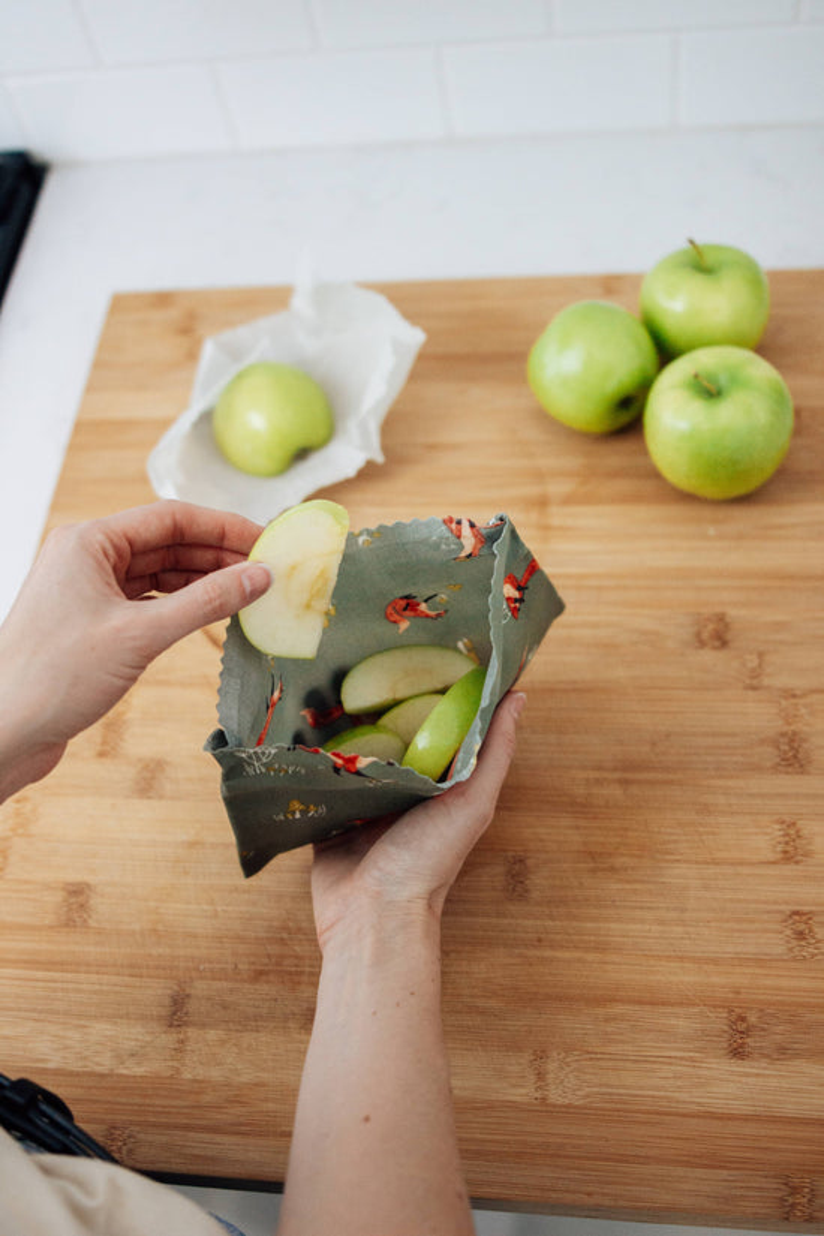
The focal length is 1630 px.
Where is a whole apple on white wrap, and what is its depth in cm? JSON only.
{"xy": [270, 418], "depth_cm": 88.2}
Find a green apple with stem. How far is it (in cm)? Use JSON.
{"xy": [718, 421], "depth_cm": 80.8}
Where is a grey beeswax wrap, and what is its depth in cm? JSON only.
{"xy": [361, 623], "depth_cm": 74.1}
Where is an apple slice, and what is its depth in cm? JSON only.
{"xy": [297, 579], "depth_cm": 71.3}
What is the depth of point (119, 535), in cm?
72.5
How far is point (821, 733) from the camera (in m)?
0.777
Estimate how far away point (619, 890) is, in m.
0.744
